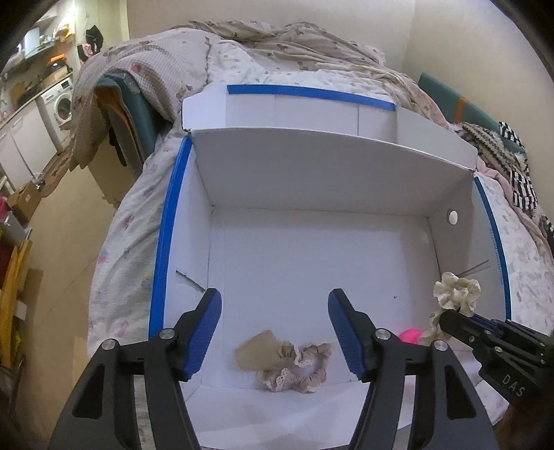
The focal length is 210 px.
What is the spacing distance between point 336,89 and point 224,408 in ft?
3.023

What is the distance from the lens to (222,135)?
15.9cm

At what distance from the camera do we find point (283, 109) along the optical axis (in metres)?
0.338

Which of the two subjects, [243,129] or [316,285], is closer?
[243,129]

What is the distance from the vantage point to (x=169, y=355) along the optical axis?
0.062 meters

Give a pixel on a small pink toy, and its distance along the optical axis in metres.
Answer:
(410, 335), 0.195 metres

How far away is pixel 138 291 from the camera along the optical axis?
0.742 ft

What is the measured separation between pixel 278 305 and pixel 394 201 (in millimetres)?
196

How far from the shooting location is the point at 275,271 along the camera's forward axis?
0.237 metres

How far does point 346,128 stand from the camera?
355 mm

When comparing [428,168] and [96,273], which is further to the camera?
[96,273]

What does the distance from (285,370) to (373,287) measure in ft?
0.461

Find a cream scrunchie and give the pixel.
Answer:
[456,293]

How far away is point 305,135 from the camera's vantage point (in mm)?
162

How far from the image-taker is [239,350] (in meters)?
0.186

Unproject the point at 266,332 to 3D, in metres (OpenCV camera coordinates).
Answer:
(-0.008, 0.098, 0.200)

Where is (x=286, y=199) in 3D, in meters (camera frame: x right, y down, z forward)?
(0.014, -0.043, 0.251)

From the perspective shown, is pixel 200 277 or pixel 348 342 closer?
pixel 348 342

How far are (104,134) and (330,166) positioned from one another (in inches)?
22.52

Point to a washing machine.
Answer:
(57,103)

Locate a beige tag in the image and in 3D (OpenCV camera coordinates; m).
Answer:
[258,352], at (-0.016, 0.115, 0.188)
